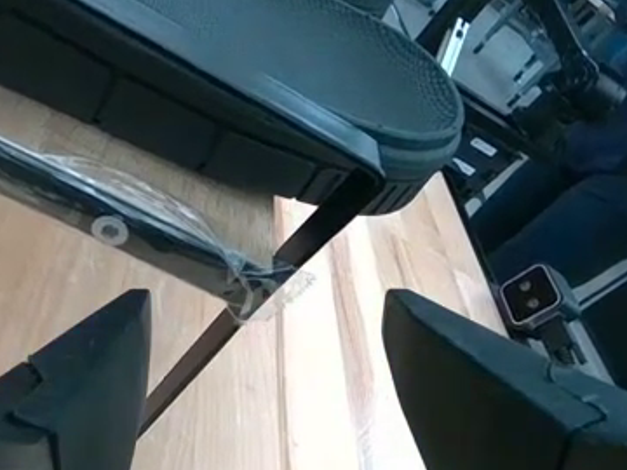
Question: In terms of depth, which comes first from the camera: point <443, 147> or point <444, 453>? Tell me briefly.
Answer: Pretty sure it's point <444, 453>.

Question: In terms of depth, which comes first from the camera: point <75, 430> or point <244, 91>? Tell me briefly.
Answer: Pretty sure it's point <75, 430>.

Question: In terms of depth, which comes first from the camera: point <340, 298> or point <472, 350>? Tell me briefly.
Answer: Pretty sure it's point <472, 350>.

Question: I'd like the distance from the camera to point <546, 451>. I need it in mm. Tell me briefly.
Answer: It's roughly 69 mm from the lens.

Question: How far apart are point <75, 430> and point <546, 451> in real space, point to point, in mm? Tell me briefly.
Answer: I get 54 mm.

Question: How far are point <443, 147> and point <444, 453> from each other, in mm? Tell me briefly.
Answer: roughly 69 mm

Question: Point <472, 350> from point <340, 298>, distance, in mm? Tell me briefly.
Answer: Somewhere around 302 mm.

